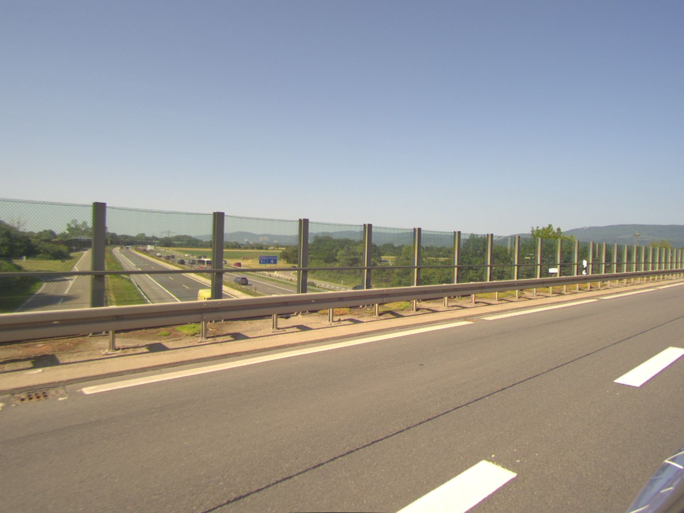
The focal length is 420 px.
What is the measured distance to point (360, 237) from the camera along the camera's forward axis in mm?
10531

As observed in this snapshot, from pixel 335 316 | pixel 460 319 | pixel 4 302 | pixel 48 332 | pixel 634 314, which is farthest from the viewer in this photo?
pixel 634 314

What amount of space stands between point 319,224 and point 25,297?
5.51 metres

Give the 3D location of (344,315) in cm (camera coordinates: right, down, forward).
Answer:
(5, 124, 927)

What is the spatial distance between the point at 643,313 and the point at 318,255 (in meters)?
8.86

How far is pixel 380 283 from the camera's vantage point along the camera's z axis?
1097cm

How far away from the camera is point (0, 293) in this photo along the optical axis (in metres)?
5.88

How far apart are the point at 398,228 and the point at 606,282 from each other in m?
14.0

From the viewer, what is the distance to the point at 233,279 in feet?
27.3

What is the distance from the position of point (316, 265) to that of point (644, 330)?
681cm

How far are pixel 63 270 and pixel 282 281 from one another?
4002mm

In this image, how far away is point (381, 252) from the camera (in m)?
10.9

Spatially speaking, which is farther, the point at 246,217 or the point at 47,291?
the point at 246,217

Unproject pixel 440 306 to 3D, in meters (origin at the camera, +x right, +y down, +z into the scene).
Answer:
(2.58, 1.26, 11.13)

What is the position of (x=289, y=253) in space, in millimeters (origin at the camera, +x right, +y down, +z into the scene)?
(-1130, -71, 9164)

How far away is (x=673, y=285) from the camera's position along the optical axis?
72.9ft

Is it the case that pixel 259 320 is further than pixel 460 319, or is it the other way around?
pixel 460 319

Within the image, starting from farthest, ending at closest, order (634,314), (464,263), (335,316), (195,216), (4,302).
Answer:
(464,263)
(634,314)
(335,316)
(195,216)
(4,302)

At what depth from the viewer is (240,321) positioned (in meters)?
8.10

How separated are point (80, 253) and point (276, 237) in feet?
11.8

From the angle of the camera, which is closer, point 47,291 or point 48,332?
point 48,332

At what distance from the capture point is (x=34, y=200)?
6064 millimetres

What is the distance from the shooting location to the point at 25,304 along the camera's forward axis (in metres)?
6.06
